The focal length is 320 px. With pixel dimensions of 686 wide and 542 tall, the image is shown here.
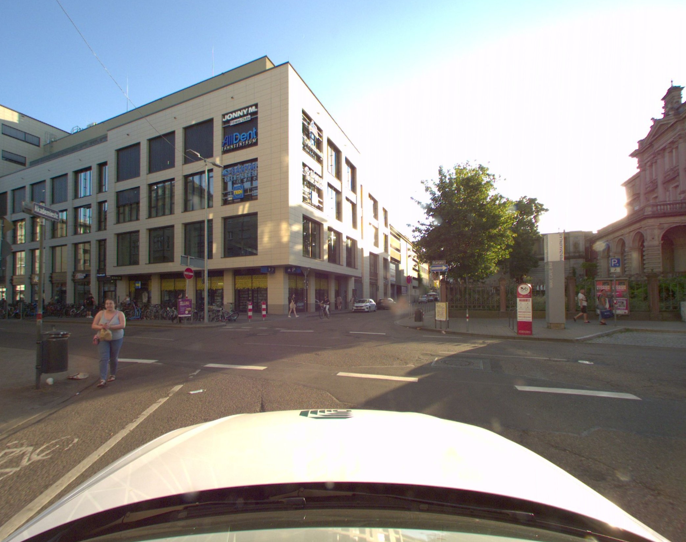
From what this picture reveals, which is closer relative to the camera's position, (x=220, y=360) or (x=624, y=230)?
(x=220, y=360)

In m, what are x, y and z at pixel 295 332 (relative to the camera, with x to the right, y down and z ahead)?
(-2.15, 2.72, 13.95)

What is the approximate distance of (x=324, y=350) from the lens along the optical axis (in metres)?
8.95

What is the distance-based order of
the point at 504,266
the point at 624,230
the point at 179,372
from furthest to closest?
the point at 504,266
the point at 624,230
the point at 179,372

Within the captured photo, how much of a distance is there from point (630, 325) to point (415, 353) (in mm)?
14401

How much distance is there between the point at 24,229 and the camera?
40.4 metres

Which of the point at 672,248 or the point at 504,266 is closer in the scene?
the point at 672,248

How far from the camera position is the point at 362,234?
45117 mm

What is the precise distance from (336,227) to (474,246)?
49.5 ft

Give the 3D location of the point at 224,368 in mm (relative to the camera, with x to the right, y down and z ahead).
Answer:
(-2613, 2115, 6672)

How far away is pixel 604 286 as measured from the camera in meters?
18.4

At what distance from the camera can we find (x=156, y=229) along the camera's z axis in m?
29.1

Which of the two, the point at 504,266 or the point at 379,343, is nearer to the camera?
the point at 379,343

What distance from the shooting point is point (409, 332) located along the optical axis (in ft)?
49.6

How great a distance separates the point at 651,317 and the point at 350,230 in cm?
2510

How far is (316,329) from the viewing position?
50.8 ft

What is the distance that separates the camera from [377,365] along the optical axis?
6.99m

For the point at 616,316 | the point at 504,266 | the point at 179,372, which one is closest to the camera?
the point at 179,372

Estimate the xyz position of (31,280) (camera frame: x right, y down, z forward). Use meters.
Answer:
(-41.88, 1.26, 39.74)

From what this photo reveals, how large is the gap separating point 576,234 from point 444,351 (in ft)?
211

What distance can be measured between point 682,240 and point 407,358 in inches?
1473

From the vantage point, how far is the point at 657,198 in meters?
36.9

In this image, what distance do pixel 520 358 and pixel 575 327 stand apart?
10.6 metres
